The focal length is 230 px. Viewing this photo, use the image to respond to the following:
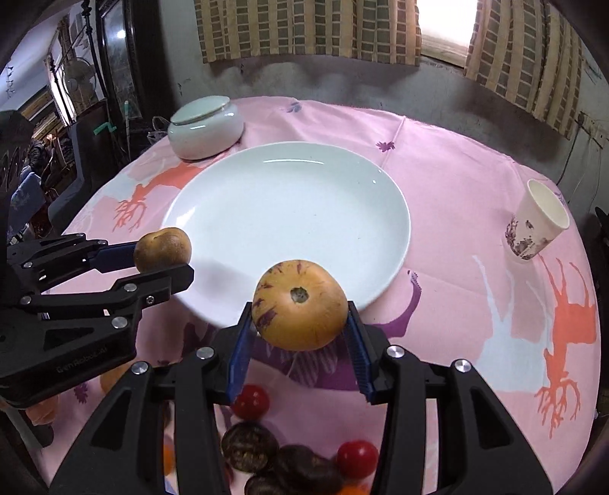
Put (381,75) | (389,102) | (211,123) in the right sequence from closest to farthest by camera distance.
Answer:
(211,123), (381,75), (389,102)

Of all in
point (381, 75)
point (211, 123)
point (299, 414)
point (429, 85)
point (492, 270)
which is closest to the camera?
point (299, 414)

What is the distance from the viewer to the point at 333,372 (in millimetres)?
159

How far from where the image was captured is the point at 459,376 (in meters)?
0.057

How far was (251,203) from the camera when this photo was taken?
0.270 meters

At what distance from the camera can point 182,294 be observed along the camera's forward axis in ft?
0.560

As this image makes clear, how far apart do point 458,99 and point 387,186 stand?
2.459 ft

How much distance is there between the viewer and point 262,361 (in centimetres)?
16.7

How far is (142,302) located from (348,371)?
14.7 cm

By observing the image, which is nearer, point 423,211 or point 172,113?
point 423,211

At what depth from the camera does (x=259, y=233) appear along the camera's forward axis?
0.792 feet

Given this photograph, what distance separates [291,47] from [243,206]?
2.693ft

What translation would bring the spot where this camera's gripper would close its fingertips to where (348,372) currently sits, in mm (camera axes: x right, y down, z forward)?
(34, 57, 29)

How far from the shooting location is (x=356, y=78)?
71.0 cm

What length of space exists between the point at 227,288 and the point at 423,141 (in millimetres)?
376

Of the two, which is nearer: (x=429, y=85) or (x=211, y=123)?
(x=211, y=123)

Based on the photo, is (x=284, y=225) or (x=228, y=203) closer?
(x=284, y=225)

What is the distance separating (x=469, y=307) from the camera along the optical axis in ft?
0.571

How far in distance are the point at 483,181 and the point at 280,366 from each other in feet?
1.217

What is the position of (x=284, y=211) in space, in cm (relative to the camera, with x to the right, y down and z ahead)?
(-1.9, -4.1, 25.8)

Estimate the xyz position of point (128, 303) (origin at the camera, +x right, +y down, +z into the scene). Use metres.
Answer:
(-0.080, 0.025, 0.084)

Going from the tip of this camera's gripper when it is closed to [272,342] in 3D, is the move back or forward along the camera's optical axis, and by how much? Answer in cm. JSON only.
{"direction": "back", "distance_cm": 3.1}

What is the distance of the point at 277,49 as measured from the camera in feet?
2.244

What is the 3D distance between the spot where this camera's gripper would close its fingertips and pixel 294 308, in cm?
3.4

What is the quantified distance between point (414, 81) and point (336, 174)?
2.348 feet

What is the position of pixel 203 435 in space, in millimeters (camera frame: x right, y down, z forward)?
(-25, 48, 42)

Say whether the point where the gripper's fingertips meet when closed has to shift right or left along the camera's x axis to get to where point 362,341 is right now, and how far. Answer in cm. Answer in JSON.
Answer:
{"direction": "right", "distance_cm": 2.3}
